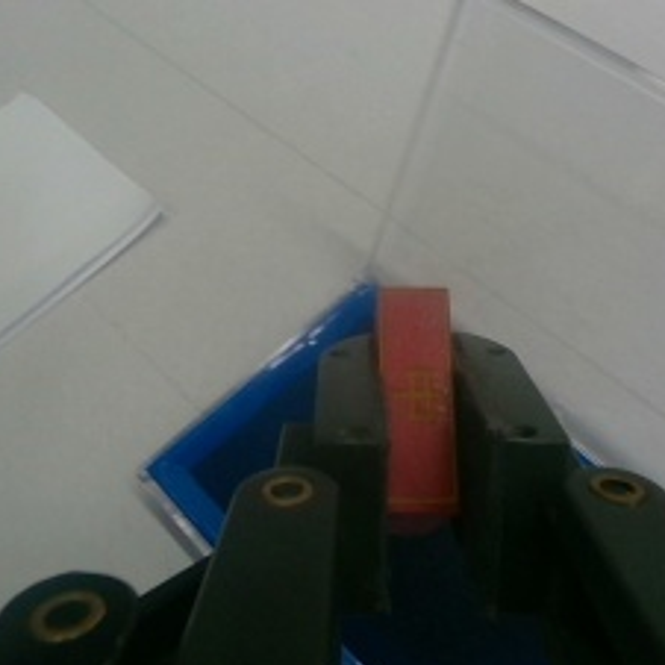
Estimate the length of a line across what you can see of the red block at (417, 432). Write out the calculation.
Physical size ~ 4.0 cm
Endpoints: (410, 285), (423, 532)
Size in the image = sqrt((423 - 410)**2 + (532 - 285)**2) = 247 px
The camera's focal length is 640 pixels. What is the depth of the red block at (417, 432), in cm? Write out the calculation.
Depth = focal length * physical size / size in the image = 640 * 4.0 / 247 = 10.4 cm
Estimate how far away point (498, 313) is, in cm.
20.1
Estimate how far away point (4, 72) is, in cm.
26.3
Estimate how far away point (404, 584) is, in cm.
15.1
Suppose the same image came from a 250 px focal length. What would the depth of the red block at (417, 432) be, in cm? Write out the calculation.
Depth = focal length * physical size / size in the image = 250 * 4.0 / 247 = 4.0 cm
